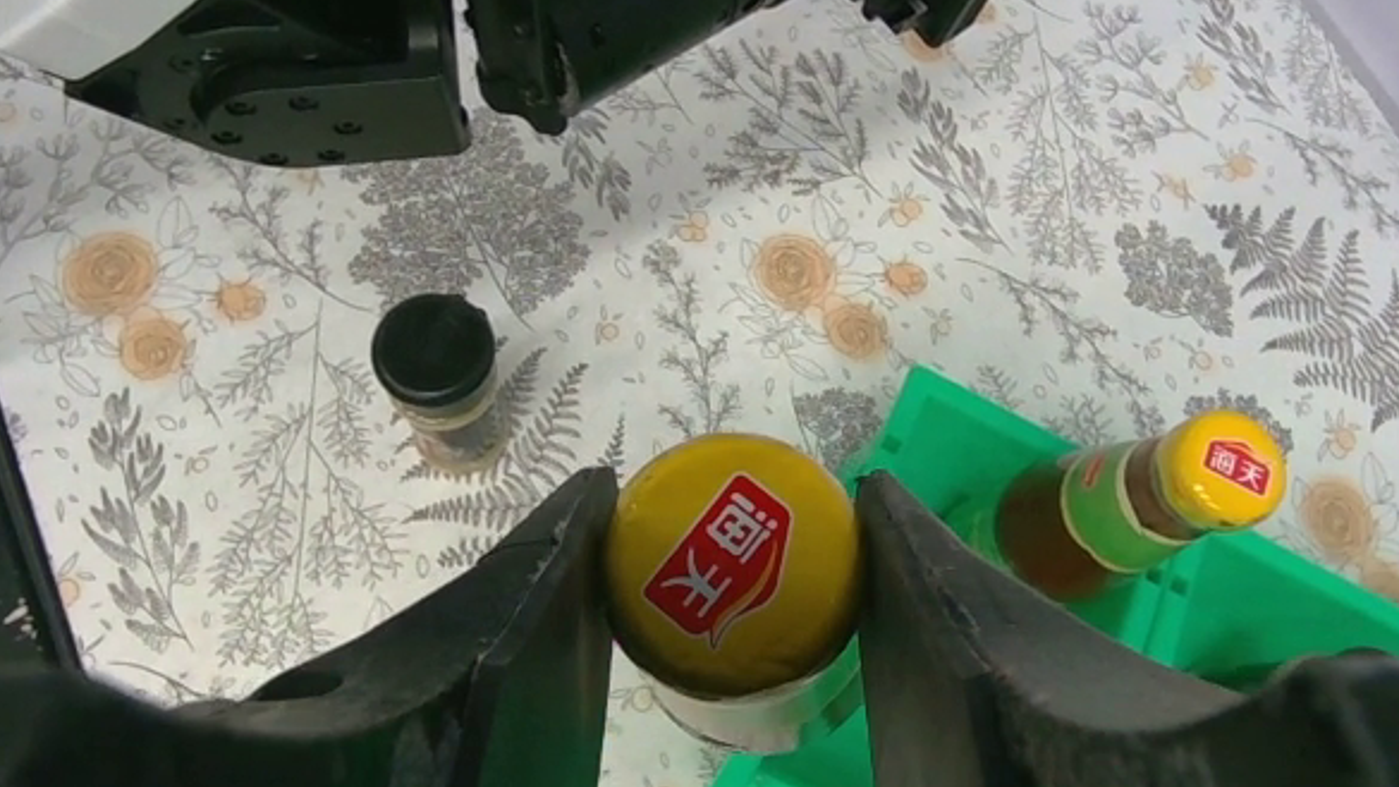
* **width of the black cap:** 4.0 cm
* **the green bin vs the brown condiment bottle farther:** the green bin
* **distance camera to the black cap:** 34.5 cm
